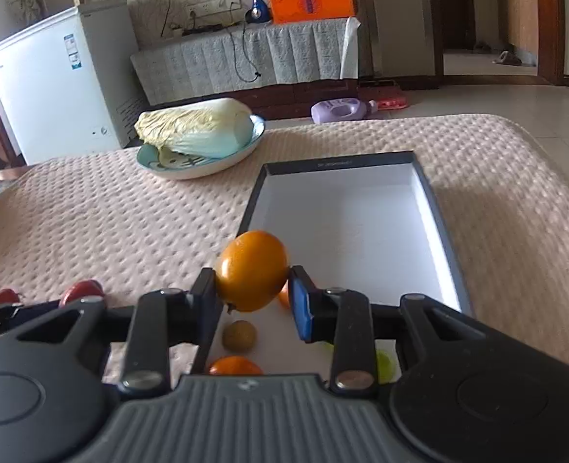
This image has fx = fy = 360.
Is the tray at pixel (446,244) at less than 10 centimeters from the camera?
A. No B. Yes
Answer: A
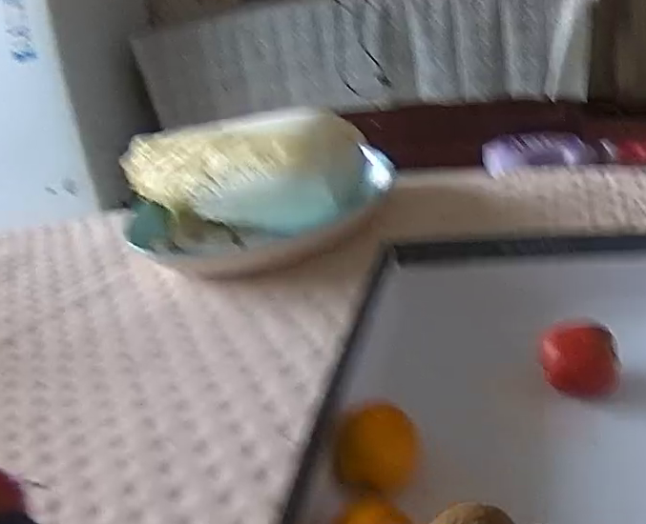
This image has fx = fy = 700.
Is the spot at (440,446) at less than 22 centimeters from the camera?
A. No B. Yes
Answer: A
